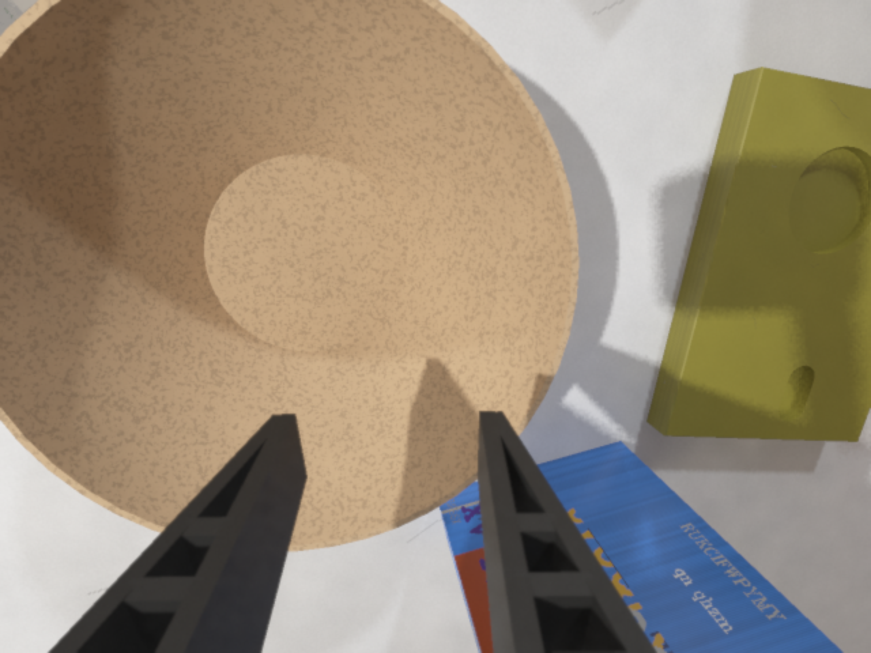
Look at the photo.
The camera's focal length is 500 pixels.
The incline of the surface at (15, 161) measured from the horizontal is 65°.
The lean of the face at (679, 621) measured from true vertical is 0°.
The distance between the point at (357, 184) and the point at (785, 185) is 15.1 cm.
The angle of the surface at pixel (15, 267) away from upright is 25°.
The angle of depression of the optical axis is 71°.
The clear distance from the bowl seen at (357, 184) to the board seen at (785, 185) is 8.4 cm.
